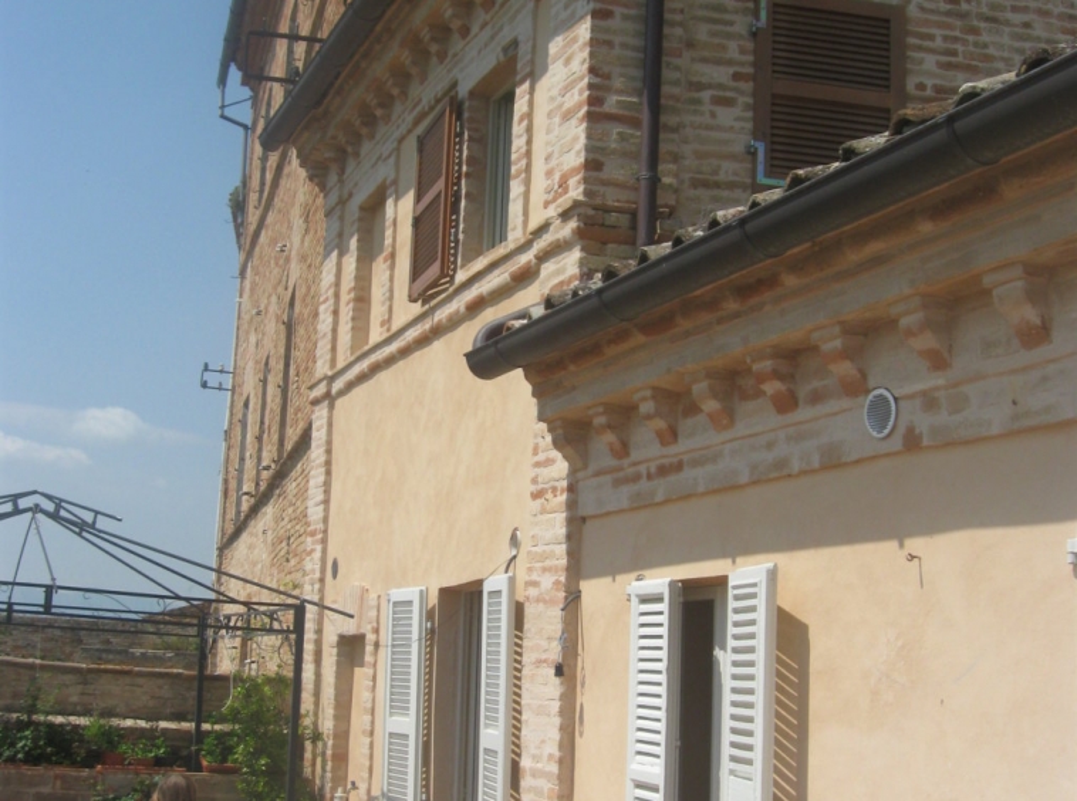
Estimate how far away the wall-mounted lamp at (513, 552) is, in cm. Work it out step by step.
Edges: (517, 526), (509, 572)
Real size ≈ 25.2 cm
Size in the image = √((517 − 509)² + (572 − 526)²) = 47 px
Focal length ≈ 1640 px
Distance = focal length × real size ÷ size in the image = 1640 × 25.2 ÷ 47 = 879.3 cm
